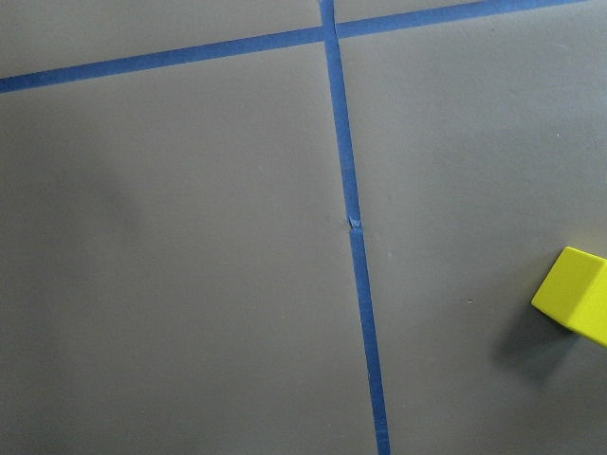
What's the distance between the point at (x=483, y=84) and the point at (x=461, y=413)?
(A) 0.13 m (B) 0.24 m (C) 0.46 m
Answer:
B
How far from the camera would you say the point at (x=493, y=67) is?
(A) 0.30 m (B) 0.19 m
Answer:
A
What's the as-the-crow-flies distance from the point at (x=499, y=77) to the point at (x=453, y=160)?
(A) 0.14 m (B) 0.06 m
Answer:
B
